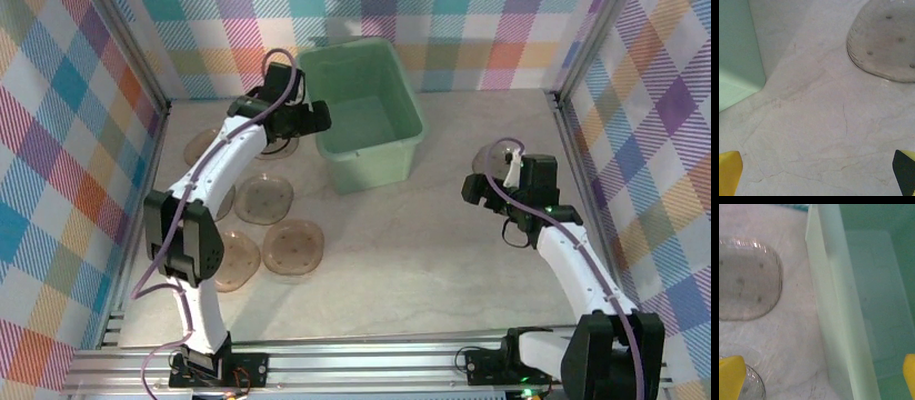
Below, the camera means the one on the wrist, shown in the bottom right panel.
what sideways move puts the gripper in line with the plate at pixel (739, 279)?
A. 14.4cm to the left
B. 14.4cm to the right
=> A
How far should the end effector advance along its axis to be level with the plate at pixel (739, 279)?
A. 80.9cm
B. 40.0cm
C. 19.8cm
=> C
